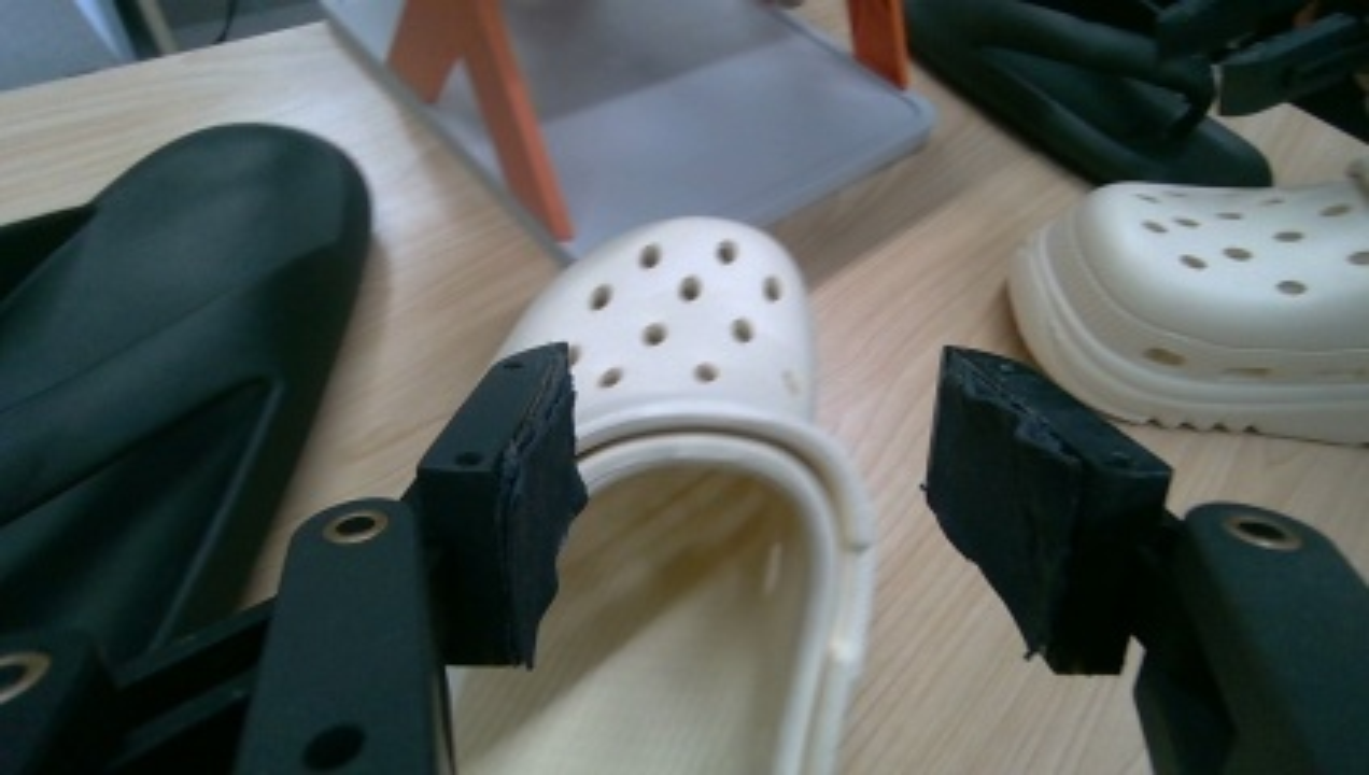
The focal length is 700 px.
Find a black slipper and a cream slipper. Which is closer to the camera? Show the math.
Black slipper: pixel (179, 285), depth ≈ 22.1 cm
Cream slipper: pixel (1189, 289), depth ≈ 25.3 cm
Depths: 22.1 < 25.3
Closer to the camera: black slipper
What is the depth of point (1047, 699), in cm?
21.9
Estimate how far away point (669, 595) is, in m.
0.218
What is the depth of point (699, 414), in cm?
13.6
